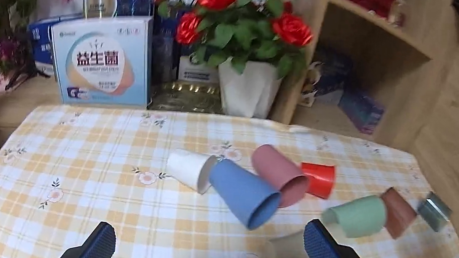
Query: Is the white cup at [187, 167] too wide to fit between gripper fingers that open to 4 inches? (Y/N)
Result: N
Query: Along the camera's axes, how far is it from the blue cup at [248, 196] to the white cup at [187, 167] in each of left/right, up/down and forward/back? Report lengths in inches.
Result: 3.5 inches left, 1.5 inches up and 1.8 inches forward
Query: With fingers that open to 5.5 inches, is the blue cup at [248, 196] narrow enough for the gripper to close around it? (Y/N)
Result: Y
